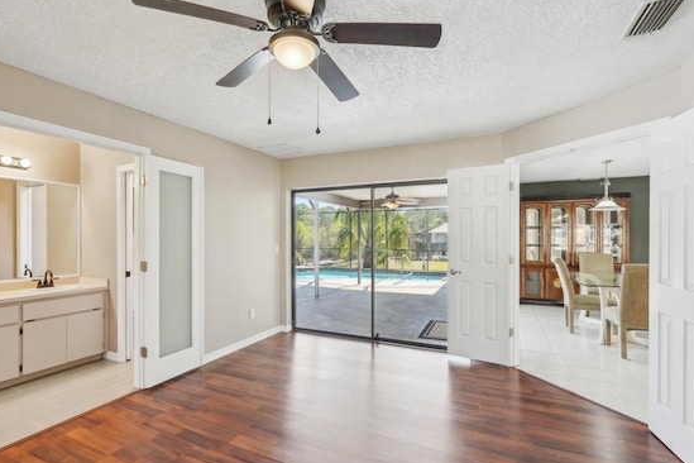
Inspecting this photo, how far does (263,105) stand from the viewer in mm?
3094

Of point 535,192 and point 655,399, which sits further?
point 535,192

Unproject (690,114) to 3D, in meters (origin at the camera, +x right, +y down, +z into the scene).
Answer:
(2.09, -0.71, 2.23)

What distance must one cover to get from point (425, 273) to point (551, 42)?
4209 millimetres

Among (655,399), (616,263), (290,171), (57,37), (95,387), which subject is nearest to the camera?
(57,37)

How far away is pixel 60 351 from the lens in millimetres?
3464

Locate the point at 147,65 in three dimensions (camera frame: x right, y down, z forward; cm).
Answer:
(-135, -112, 236)

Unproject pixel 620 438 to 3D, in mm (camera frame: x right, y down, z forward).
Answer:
(1902, 1445, 2519)

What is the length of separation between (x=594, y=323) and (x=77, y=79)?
7.02 m

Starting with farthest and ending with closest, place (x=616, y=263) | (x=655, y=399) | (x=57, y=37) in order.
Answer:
(x=616, y=263), (x=655, y=399), (x=57, y=37)

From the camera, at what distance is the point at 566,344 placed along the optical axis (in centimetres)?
458

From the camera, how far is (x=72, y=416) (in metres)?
2.70

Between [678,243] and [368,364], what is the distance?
2799 millimetres

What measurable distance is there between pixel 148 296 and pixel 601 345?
17.4 ft

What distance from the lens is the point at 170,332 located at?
3.51 m

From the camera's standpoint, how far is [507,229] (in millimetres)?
3814

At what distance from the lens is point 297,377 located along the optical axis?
11.4 feet

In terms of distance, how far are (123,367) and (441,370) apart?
3.40 meters

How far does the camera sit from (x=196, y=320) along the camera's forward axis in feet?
12.4

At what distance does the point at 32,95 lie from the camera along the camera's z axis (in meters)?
2.47

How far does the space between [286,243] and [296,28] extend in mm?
3912

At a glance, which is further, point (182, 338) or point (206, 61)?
point (182, 338)

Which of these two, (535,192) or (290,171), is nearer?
(290,171)
